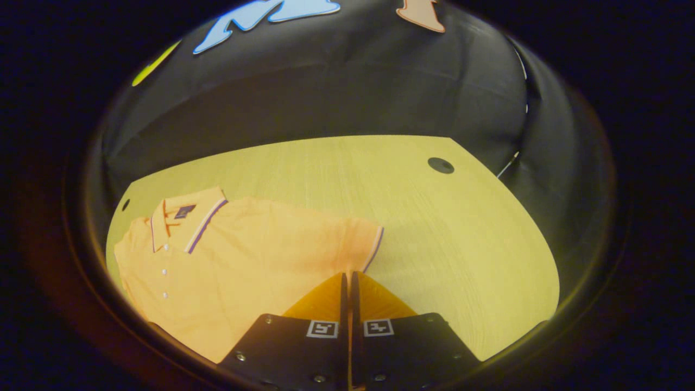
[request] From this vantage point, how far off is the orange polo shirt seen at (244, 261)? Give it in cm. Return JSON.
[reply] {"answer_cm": 15.1}
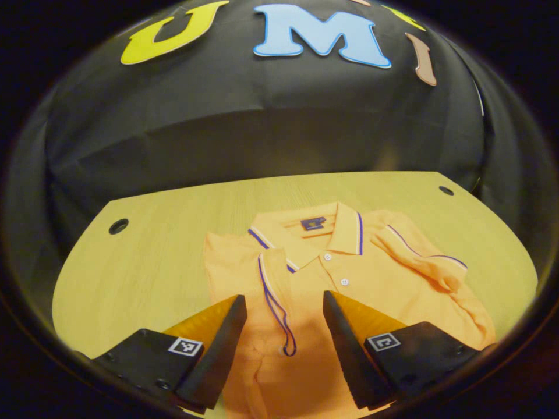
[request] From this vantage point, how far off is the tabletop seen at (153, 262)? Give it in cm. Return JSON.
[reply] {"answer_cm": 22.9}
